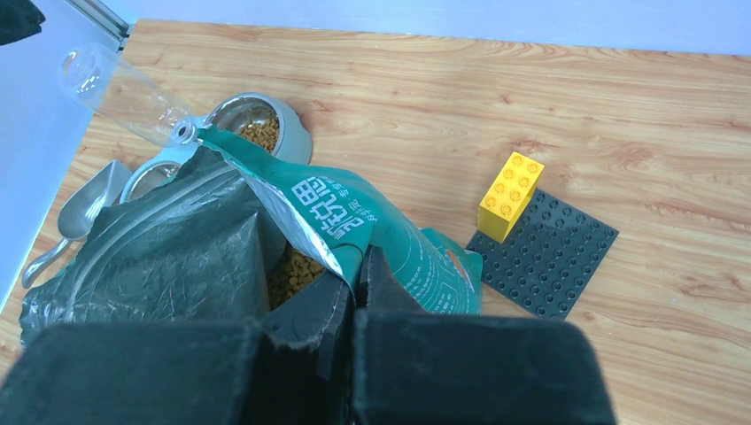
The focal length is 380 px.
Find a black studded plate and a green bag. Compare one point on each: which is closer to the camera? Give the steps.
Black studded plate: pixel (538, 266), depth ≈ 42.4 cm
Green bag: pixel (335, 216), depth ≈ 12.6 cm
Compare the depths: 12.6 < 42.4
Closer: green bag
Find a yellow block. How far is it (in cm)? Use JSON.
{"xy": [507, 198], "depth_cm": 35.4}
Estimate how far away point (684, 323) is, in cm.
38.2
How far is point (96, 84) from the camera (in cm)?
40.9
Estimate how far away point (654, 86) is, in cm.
45.1
